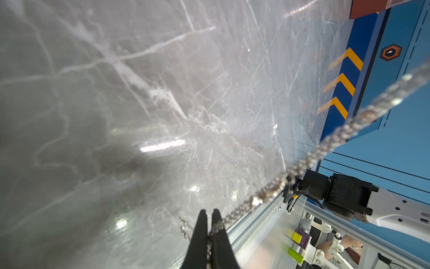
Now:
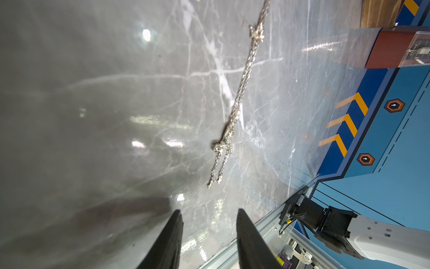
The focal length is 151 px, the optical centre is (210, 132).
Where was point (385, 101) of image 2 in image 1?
[380, 49]
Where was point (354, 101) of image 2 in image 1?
[346, 58]
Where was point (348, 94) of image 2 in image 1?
[336, 52]
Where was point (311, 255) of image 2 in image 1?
[329, 224]
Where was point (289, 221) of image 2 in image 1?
[295, 196]
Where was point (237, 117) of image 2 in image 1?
[169, 107]
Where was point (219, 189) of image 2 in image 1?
[178, 188]
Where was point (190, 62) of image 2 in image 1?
[51, 57]
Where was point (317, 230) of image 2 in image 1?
[323, 201]
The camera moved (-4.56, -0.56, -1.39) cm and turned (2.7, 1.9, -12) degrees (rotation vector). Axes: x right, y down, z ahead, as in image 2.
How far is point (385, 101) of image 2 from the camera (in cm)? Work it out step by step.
Match in image 1: (380, 49)
Lens distortion: small, but non-square pixels can throw off triangulation
Depth by eye ≈ 53.9 cm
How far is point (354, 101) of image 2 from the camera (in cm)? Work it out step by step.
Match in image 1: (346, 58)
Lens distortion: small, but non-square pixels can throw off triangulation
Depth by eye ≈ 59.6 cm
